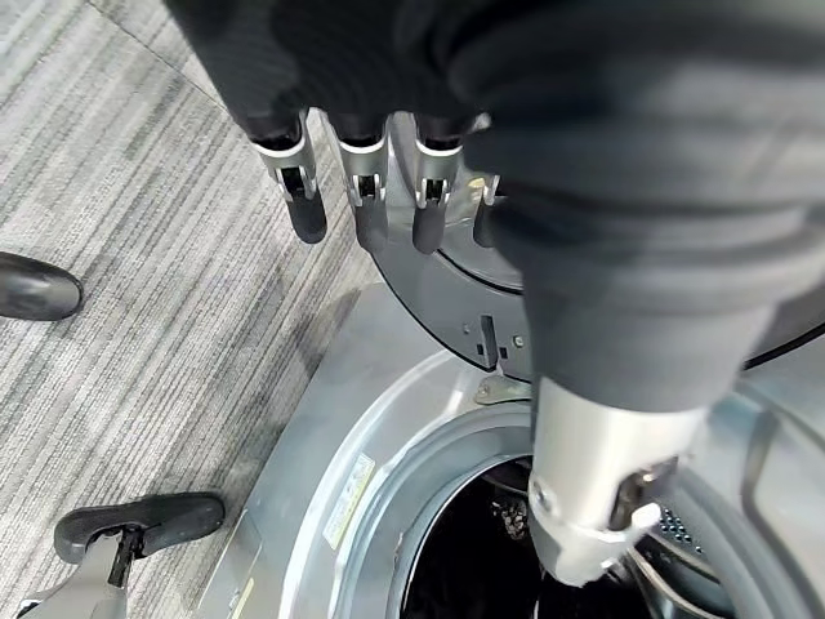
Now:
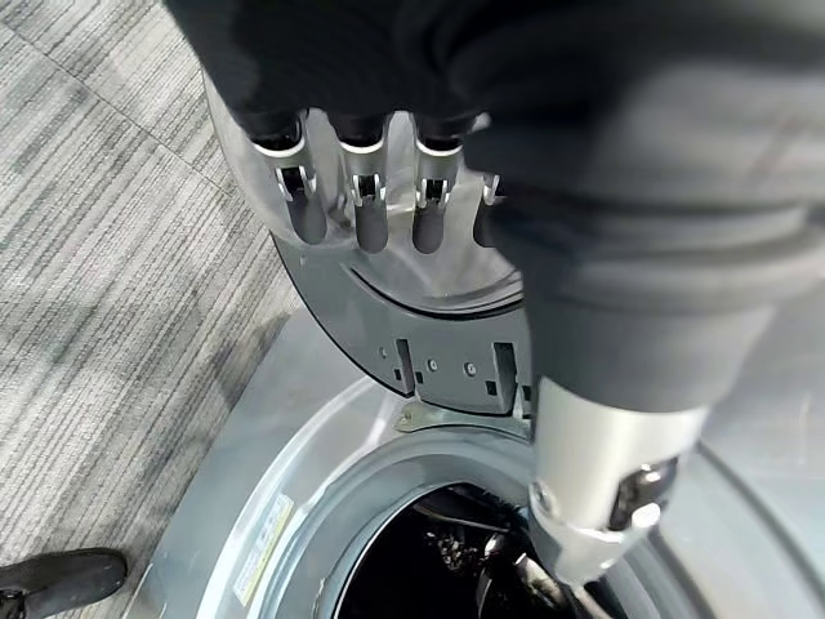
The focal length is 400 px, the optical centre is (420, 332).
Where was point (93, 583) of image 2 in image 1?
[197, 522]
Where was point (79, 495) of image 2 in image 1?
[186, 447]
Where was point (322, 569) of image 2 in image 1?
[403, 523]
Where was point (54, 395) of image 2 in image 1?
[165, 359]
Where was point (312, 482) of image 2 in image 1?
[392, 446]
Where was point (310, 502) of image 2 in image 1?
[390, 463]
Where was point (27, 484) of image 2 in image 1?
[144, 435]
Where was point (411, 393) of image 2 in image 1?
[493, 368]
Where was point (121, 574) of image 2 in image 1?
[220, 516]
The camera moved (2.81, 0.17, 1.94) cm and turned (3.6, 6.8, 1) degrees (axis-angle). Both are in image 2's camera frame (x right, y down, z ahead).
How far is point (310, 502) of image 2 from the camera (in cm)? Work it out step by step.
Same point in image 1: (390, 463)
Lens distortion: small
Corrected for the turn = (390, 463) rotated by (-3.6, -6.8, -1) degrees = (343, 495)
Shift in x = 343 − 310 = 33 px
Pixels from centre = 343 − 420 = -77 px
Depth = (focal length × move right − pixels from centre × move ahead) ÷ shift = (400 × 2.81 − (-77) × 1.94) ÷ 33 = (1124 − (-149.38)) ÷ 33 = 1273.38 ÷ 33 = 38.6 cm
